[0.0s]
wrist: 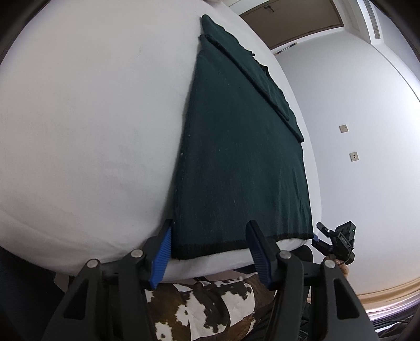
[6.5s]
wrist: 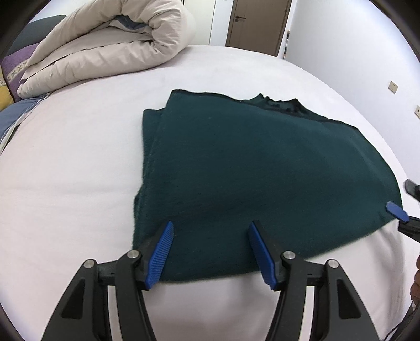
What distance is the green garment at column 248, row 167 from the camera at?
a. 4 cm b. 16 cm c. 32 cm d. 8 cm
b
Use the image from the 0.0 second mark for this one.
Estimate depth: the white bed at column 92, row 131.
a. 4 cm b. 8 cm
b
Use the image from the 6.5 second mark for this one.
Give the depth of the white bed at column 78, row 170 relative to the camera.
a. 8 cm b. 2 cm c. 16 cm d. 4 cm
c
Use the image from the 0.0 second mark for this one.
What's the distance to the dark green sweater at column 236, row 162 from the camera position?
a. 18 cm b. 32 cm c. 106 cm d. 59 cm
a
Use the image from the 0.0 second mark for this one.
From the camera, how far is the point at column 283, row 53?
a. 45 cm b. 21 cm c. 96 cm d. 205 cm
d
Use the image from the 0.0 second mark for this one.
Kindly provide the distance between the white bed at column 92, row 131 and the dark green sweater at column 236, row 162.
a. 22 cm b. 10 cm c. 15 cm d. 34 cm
c
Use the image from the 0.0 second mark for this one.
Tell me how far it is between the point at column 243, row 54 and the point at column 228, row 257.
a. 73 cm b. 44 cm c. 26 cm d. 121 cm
b
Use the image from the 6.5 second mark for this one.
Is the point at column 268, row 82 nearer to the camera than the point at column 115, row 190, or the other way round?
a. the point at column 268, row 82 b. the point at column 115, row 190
b
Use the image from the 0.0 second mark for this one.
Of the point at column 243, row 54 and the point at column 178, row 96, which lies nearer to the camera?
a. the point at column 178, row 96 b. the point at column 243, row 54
a
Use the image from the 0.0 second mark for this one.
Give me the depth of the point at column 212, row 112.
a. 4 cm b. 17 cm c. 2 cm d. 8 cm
b
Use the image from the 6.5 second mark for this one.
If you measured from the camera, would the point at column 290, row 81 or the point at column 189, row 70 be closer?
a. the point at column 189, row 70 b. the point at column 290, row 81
a
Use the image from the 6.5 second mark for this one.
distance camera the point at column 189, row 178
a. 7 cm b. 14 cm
b
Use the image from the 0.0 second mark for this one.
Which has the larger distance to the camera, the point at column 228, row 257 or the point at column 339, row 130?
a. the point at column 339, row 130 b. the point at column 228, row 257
a
